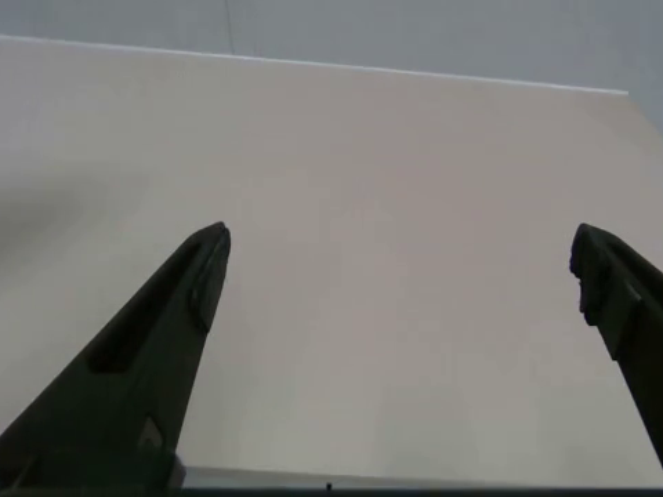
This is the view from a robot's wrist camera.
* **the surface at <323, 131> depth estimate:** 486 mm
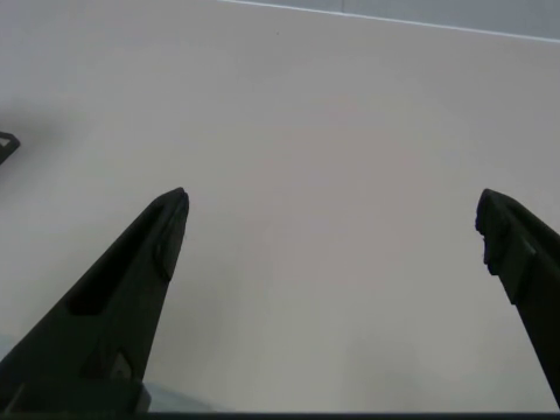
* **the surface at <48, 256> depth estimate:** 373 mm
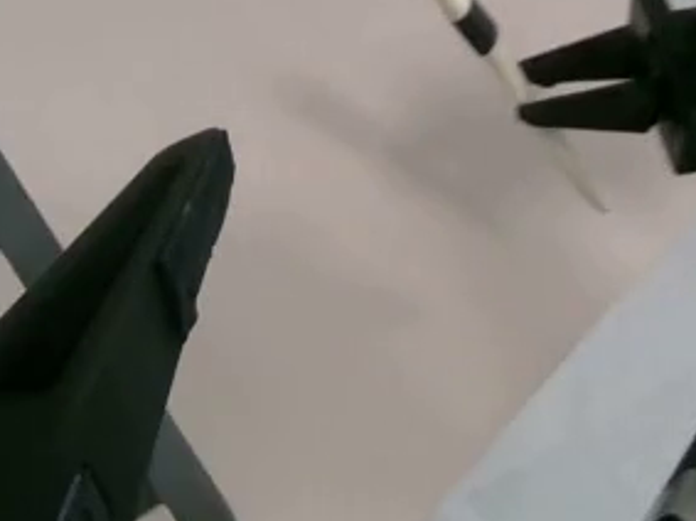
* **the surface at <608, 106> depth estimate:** 409 mm
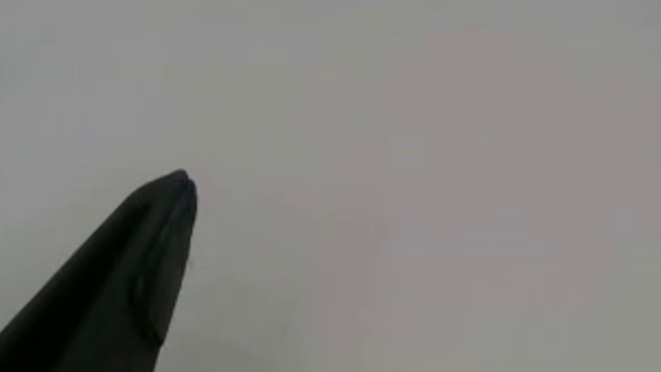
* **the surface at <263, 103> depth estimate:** 424 mm
